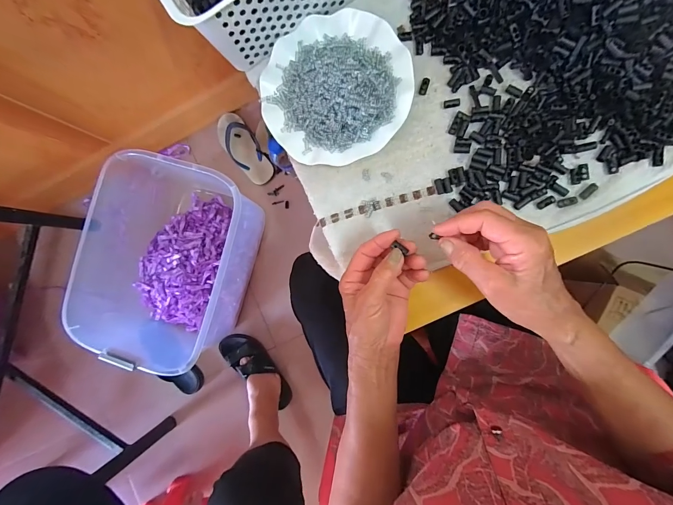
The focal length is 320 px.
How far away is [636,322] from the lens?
0.585 metres

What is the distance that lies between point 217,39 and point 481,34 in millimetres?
299

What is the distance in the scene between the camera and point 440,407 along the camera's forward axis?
15.66 inches

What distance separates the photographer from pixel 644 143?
0.349m

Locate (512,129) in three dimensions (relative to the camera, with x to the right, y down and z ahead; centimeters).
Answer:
(20.5, -14.3, 37.1)

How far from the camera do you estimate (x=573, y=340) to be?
0.267m

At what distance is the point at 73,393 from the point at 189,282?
1.941 feet

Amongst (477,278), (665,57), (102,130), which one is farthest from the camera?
(102,130)

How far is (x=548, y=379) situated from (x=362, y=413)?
0.849 ft

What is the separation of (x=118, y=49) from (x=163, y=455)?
1.132m

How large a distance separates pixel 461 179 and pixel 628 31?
0.217 metres

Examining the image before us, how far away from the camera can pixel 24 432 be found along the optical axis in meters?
1.015

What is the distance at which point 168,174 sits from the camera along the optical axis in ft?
3.186

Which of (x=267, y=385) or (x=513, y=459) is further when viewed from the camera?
(x=267, y=385)

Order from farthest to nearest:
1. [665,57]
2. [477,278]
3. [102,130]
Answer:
[102,130]
[665,57]
[477,278]

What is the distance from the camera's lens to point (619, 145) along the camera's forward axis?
353 millimetres

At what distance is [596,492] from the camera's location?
237 mm

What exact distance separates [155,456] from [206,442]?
20.1cm

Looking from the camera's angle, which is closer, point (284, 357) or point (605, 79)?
point (605, 79)

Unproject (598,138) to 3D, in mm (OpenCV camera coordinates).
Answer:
(297, -129, 361)

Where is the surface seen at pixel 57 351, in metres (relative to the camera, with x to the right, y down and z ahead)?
(-0.876, 0.310, 0.999)

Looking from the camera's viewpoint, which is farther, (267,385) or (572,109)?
(267,385)

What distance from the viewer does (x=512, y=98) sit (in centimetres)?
37.3
